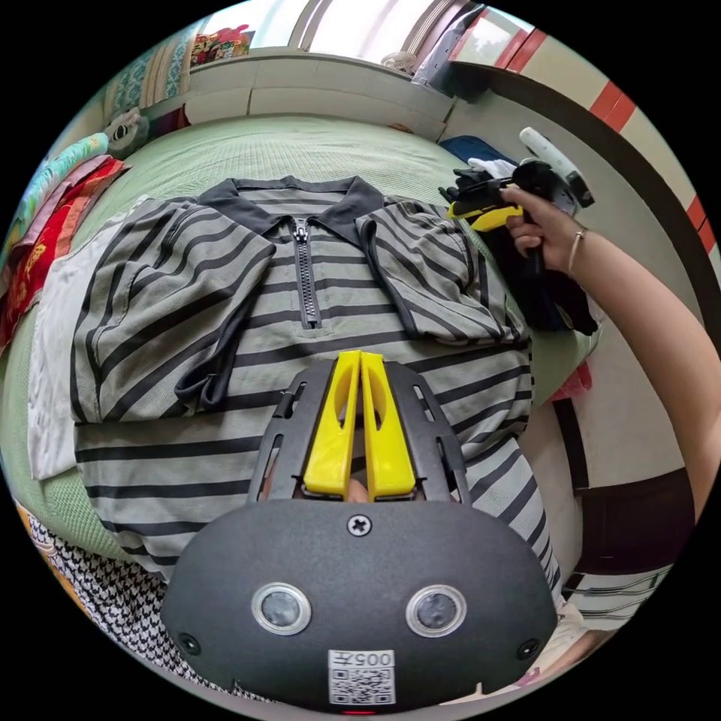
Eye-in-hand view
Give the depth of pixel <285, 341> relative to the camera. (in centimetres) Maybe 18.7 cm.
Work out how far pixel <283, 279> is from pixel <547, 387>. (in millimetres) Roughly 455 mm.
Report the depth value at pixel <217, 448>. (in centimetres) Somewhere near 14.8 cm.
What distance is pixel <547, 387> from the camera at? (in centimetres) About 30.0 cm.
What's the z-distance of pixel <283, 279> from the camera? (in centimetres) 20.6 cm, roughly.
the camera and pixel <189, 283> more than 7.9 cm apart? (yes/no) yes
